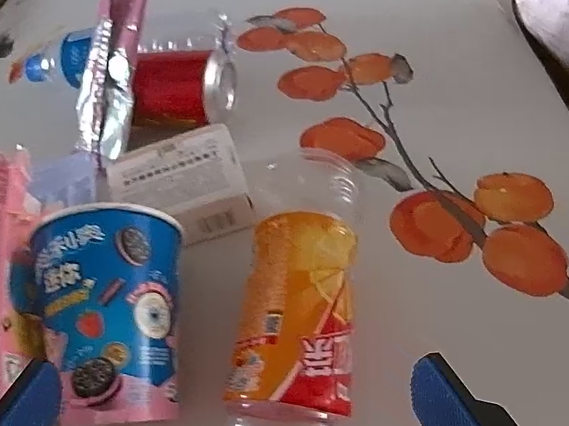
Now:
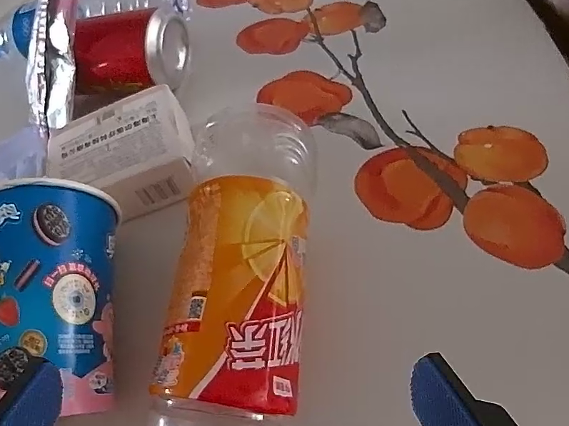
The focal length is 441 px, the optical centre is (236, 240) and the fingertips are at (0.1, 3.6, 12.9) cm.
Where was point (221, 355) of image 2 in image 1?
[295, 364]
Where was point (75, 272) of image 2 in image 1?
[154, 291]
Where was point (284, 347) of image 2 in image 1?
[344, 358]
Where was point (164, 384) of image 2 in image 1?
[242, 390]
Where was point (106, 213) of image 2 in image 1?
[175, 239]
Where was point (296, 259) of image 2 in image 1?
[350, 284]
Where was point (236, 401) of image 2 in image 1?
[309, 402]
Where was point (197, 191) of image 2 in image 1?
[265, 223]
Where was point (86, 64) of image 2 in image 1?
[141, 97]
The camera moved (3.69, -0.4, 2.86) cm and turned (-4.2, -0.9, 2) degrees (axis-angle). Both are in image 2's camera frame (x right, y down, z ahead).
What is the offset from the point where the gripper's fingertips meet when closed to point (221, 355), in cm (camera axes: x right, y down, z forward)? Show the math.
In image 1: (295, 364)
Lens distortion: small
With the camera's turn undone = (295, 364) rotated by (4.2, 0.9, -2) degrees = (305, 328)
Parallax in x = 305 − 221 = 84 px
Pixels from centre = 305 − 236 = 69 px
Depth = (focal length × move right − pixels from centre × move ahead) / parallax = (441 × 3.69 − 69 × 2.86) / 84 = (1627.29 − 197.34) / 84 = 1429.95 / 84 = 17.0 cm
Right of the camera = (x − centre x) × depth / focal length = (221 − 236) × 17.0 / 441 = -0.6 cm
Down from the camera = (y − centre y) × depth / focal length = (355 − 240) × 17.0 / 441 = 4.4 cm
Offset = (right, down, depth) − fingertips = (-0.6, 4.4, 17.0) − (0.1, 3.6, 12.9) = (-0.7, 0.8, 4.1) cm
Between the fingers? no
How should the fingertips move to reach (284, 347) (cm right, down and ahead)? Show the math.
In image 1: (344, 358)
Lens distortion: too large to triangulate
Depth ≈ 17.4 cm
Right of the camera = (x − centre x) × depth / focal length = (284 − 236) × 17.4 / 441 = 1.9 cm
Down from the camera = (y − centre y) × depth / focal length = (347 − 240) × 17.4 / 441 = 4.2 cm
Offset = (right, down, depth) − fingertips = (1.9, 4.2, 17.4) − (0.1, 3.6, 12.9) = (1.8, 0.6, 4.5) cm
Between the fingers? no
